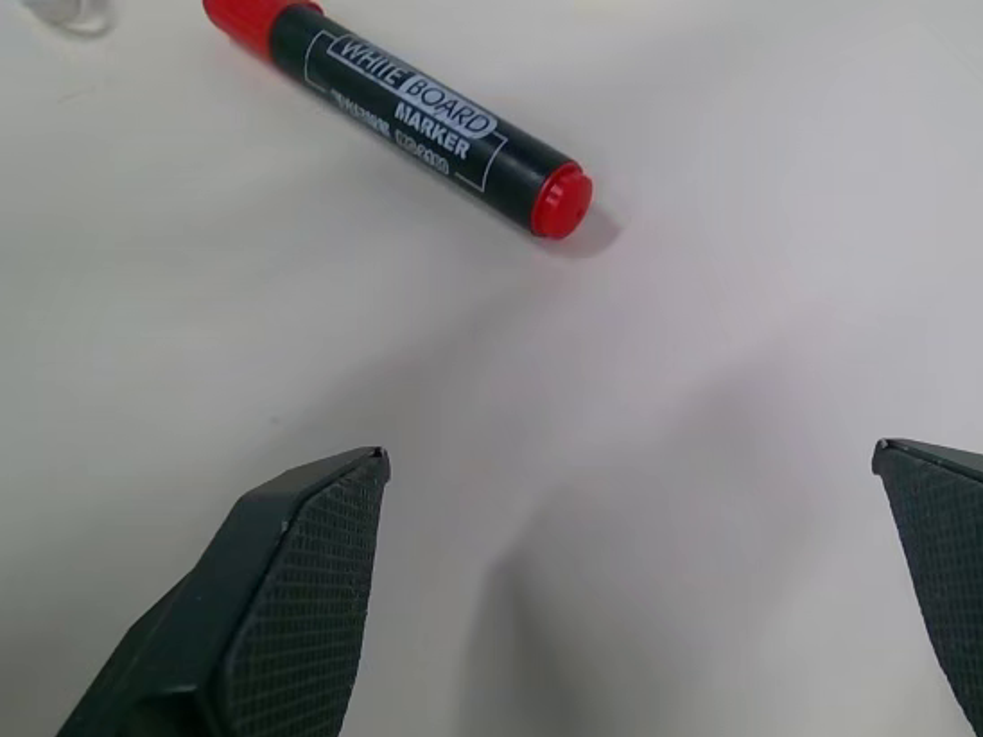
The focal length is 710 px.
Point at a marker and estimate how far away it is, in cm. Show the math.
Pixel: (400, 113)
Edges: (377, 133), (418, 70)
Size in the image = sqrt((418 - 377)^2 + (133 - 70)^2) = 75 px
True size ≈ 1.6 cm
Distance = focal length * true size / size in the image = 710 * 1.6 / 75 = 15.1 cm
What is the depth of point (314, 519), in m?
0.074
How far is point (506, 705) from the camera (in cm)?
11.1
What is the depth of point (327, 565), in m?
0.077
